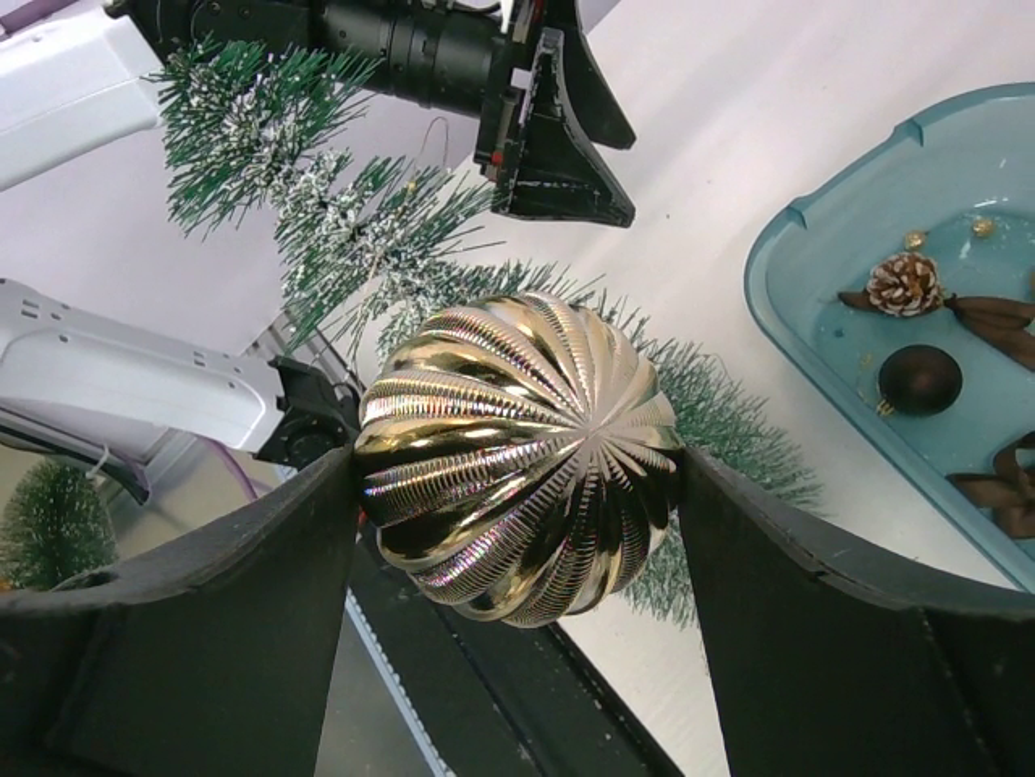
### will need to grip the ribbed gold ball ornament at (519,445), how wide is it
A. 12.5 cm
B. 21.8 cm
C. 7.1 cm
C

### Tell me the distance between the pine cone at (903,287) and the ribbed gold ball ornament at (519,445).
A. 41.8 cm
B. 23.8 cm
A

